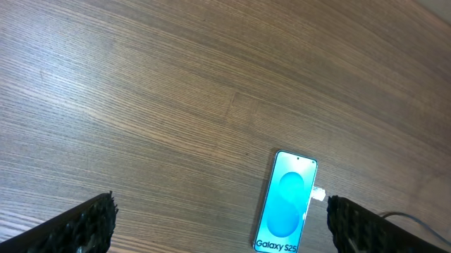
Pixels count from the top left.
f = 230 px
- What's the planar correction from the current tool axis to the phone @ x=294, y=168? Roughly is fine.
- In the tool frame, pointing the fingers straight at the phone @ x=294, y=168 calls for a shift of 10 centimetres to the right and 13 centimetres down.
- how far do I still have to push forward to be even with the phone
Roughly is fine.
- The forward offset of the phone from the gripper's fingertips along the gripper's axis is 20 centimetres.
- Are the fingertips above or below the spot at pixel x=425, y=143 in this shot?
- In the shot, the fingertips are below the spot at pixel x=425, y=143.
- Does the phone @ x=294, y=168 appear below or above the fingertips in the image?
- The phone @ x=294, y=168 appears above the fingertips in the image.
